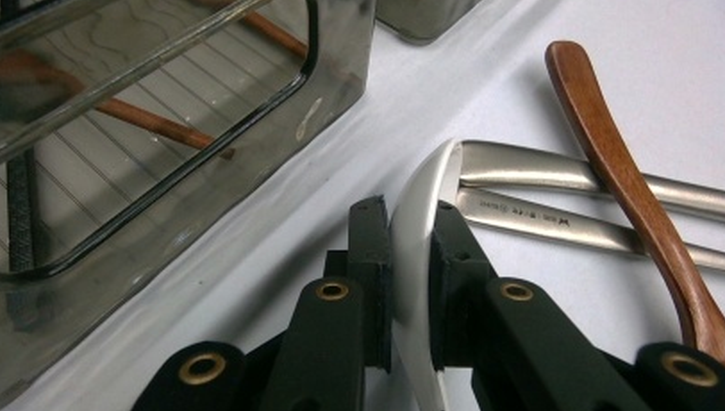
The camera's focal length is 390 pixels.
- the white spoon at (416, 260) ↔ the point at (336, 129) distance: 72 millimeters
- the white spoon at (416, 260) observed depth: 87 millimeters
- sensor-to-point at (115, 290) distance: 98 millimeters
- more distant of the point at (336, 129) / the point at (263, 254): the point at (336, 129)
